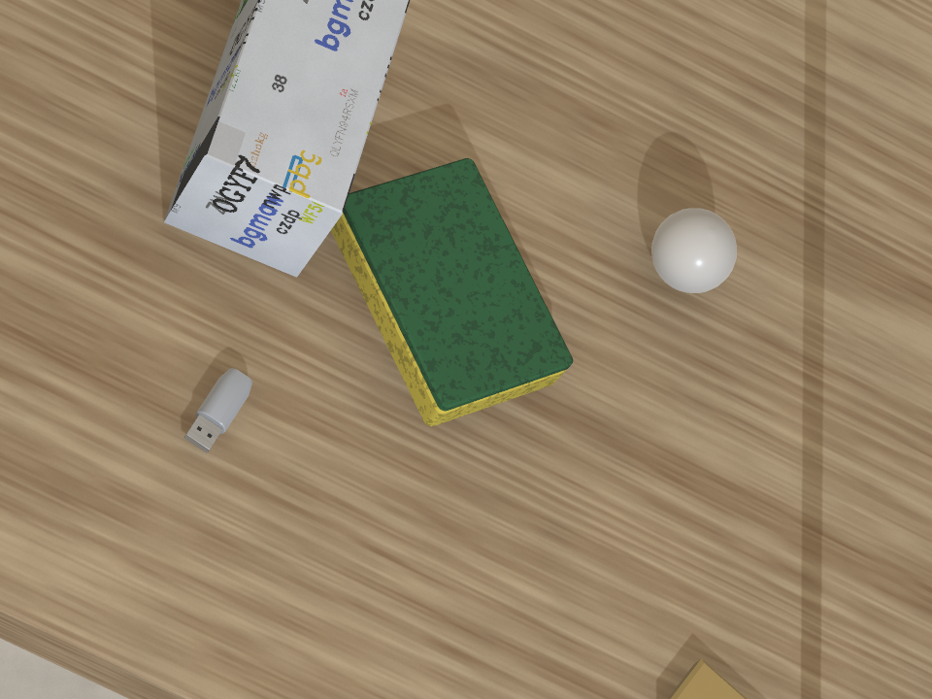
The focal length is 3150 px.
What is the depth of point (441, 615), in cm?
136.9
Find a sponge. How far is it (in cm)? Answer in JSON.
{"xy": [449, 291], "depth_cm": 140.9}
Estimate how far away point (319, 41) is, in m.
1.389
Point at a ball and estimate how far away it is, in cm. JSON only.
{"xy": [694, 250], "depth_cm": 145.1}
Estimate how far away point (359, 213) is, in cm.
140.9
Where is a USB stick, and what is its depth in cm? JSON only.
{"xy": [219, 409], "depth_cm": 136.0}
